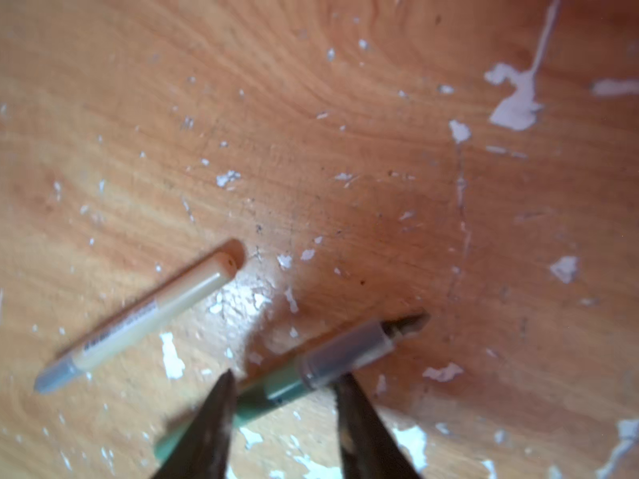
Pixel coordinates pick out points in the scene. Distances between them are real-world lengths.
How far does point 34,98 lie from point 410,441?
18.3 centimetres

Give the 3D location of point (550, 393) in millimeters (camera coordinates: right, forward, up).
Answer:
(69, 93, -44)

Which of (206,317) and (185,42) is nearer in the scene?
(185,42)

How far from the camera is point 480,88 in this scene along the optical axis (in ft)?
0.25

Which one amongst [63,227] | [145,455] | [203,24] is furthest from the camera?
[145,455]

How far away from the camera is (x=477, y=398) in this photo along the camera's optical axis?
9.6cm

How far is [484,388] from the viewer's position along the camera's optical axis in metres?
0.10

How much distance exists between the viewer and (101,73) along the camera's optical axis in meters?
0.08

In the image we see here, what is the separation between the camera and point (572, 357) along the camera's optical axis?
3.55 inches

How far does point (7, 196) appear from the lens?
3.84 inches

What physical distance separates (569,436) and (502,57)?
10.8 cm

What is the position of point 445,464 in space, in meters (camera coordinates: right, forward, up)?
(0.043, 0.103, -0.074)

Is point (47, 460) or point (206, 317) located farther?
point (47, 460)

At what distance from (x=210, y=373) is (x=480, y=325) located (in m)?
0.10

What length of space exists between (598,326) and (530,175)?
45mm

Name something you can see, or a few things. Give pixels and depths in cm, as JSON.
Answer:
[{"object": "green pen", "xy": [275, 391], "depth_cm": 9.2}, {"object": "beige pen", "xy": [147, 315], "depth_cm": 9.1}]

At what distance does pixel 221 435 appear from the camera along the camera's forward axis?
0.07 metres

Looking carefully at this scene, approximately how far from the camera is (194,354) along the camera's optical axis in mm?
105
